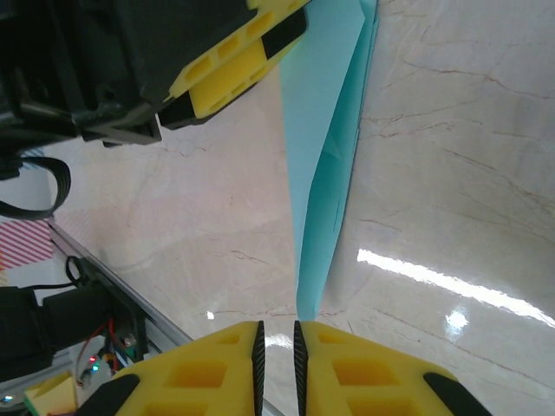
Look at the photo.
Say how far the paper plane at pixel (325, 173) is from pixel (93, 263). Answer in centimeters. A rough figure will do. 41 cm
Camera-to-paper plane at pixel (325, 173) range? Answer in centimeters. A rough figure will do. 15 cm
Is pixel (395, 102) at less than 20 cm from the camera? yes
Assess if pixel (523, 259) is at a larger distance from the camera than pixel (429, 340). no
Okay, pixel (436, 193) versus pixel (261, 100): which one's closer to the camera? pixel (436, 193)
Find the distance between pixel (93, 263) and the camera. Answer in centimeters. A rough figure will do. 45 cm
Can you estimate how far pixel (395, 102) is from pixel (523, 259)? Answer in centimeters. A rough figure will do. 7 cm
